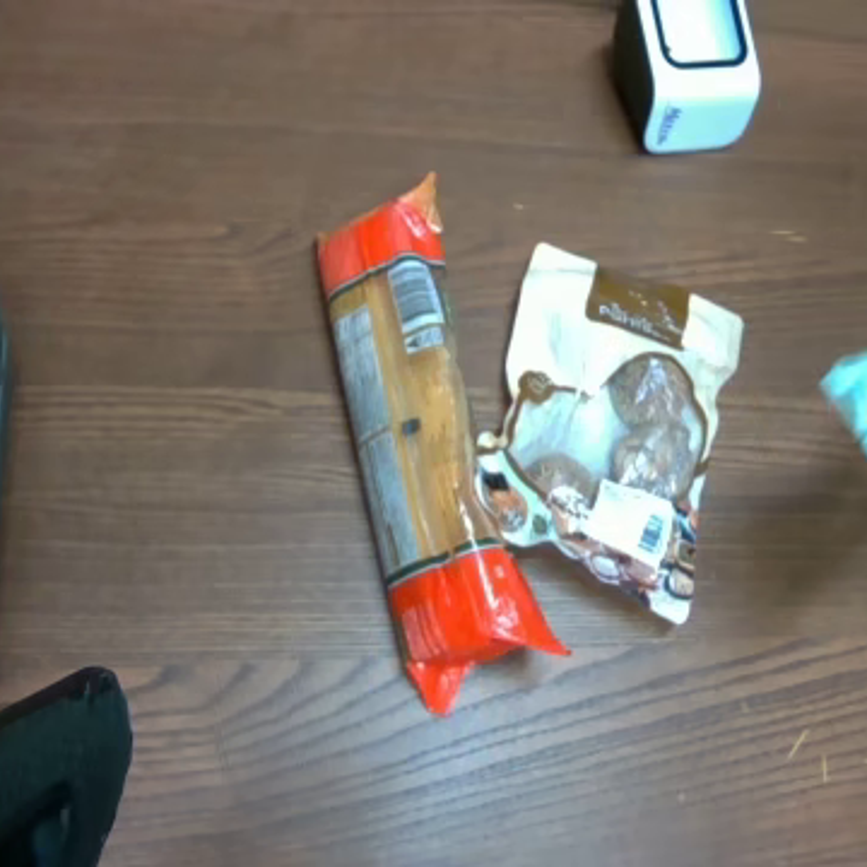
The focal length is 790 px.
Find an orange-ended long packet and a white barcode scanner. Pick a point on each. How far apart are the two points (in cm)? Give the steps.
Orange-ended long packet: pixel (461, 598), depth ≈ 38.9 cm
White barcode scanner: pixel (685, 56), depth ≈ 56.2 cm
Offset across the image ≈ 38.4 cm
Depth offset = 56.2 − 38.9 = 17.3 cm
Distance = √(offset across the image² + depth offset²) = √(38.4² + 17.3²) = 42.1 cm
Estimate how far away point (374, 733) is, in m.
0.404
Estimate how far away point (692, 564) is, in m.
0.452
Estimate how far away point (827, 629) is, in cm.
47.6
